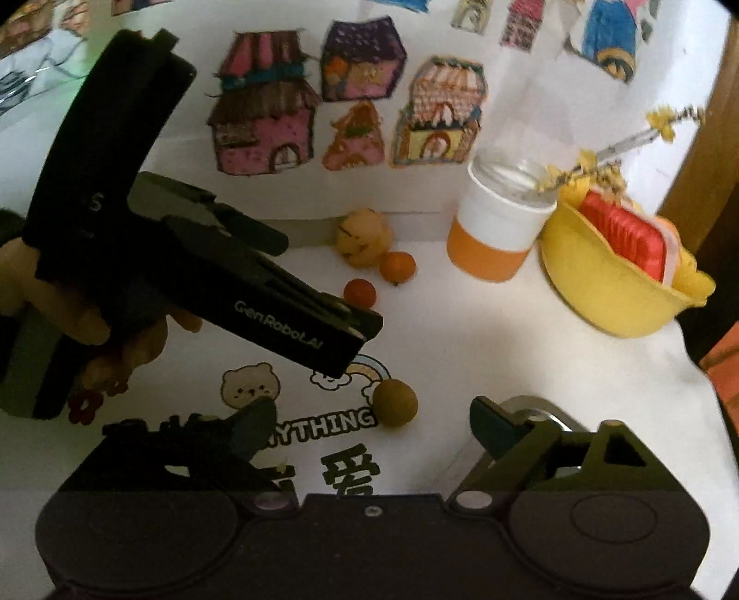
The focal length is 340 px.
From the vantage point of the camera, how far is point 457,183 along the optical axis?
305mm

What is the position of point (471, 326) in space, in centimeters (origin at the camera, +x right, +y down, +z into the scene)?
(8.1, 0.6, 27.9)

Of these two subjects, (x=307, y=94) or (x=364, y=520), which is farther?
(x=307, y=94)

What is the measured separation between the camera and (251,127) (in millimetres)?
209

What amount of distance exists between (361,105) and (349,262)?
0.132 metres

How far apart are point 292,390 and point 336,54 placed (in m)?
0.226

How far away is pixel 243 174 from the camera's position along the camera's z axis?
0.234 meters

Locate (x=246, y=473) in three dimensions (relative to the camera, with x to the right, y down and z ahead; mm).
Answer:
(-27, 33, 65)

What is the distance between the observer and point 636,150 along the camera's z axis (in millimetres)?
326

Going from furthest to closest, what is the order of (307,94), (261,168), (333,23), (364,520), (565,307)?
1. (565,307)
2. (261,168)
3. (307,94)
4. (333,23)
5. (364,520)

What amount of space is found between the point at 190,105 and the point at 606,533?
0.285m

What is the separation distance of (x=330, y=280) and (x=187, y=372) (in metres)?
0.137

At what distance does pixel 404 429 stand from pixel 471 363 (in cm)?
7.9

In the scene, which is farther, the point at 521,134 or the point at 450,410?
the point at 521,134

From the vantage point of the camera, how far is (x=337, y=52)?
17.8 centimetres

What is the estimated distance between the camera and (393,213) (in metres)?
0.310

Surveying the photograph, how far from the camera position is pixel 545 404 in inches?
8.68

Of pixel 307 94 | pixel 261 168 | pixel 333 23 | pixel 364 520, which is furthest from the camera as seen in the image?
pixel 261 168

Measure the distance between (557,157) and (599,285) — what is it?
15.9 cm

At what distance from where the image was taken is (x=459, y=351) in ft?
0.850

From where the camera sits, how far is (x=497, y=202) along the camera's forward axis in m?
0.251

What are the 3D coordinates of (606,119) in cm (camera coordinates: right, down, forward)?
(27.1, -23.1, 28.1)

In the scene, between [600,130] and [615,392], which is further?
[600,130]
